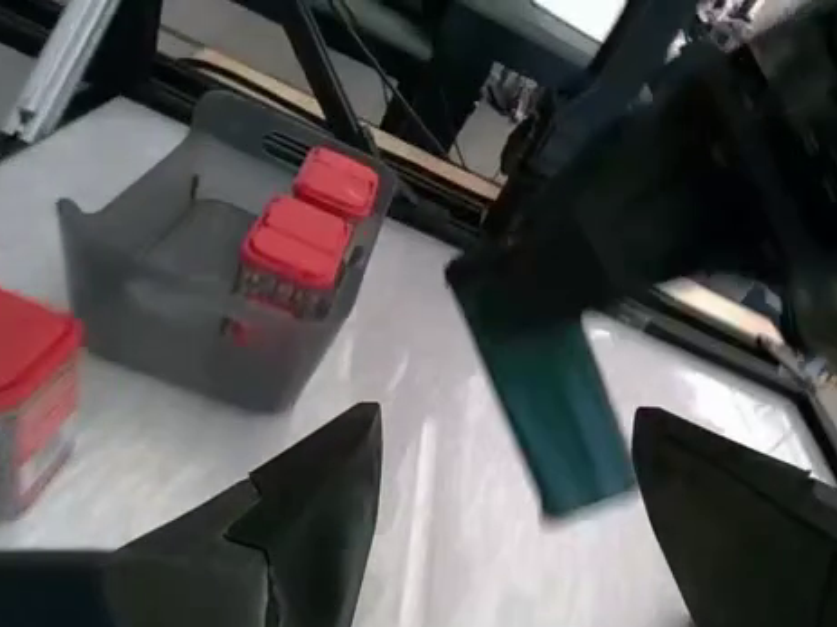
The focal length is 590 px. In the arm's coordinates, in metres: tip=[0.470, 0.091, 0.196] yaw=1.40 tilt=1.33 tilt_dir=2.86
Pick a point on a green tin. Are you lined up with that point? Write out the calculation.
Green tin: at (559, 412)
Going straight down, the gripper lands: below the image
Gap right in the image ≈ 0.033 m
Gap up in the image ≈ 0.043 m
Image right, in the arm's axes = (cos(yaw), sin(yaw)) = (cos(1.40), sin(1.40)) = (0.170, 0.985)
Image up, in the arm's axes = (-sin(yaw), cos(yaw)) = (-0.985, 0.170)
Move = gap right × image right + gap up × image up = 0.033 × (0.170, 0.985) + 0.043 × (-0.985, 0.170) = (-0.037, 0.040) m
New position = tip + move = (0.470, 0.091) + (-0.037, 0.040) = (0.433, 0.131) m
Distance to move = √((-0.037)² + 0.040²) = 0.054 m
Lined up (within 0.02 m)? 0.054 ≥ 0.02, so no
